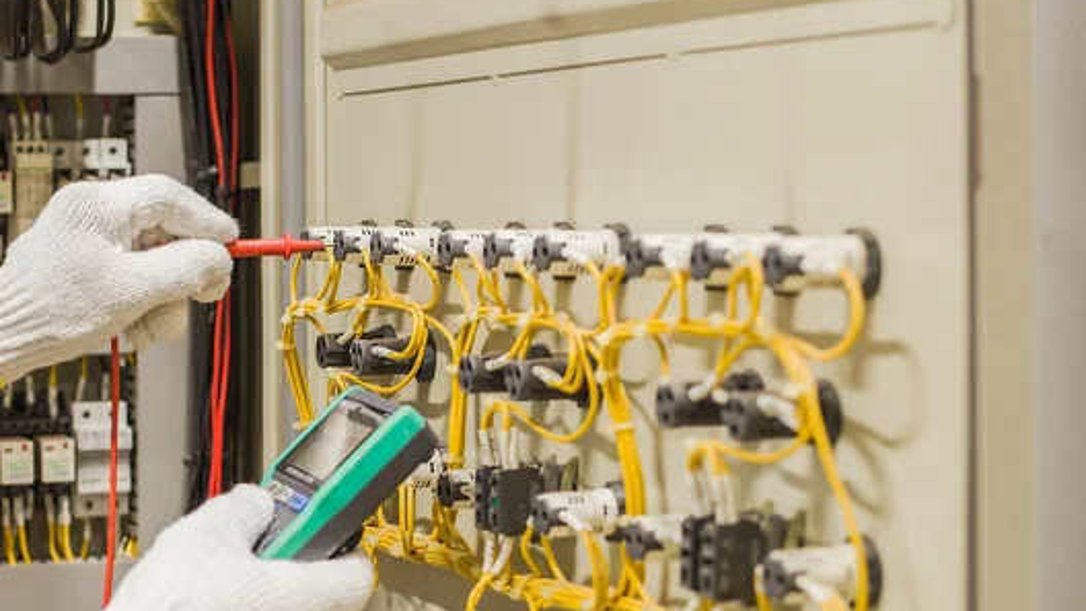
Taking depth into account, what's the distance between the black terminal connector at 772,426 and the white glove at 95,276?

0.43m

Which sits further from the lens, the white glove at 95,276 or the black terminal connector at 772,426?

The white glove

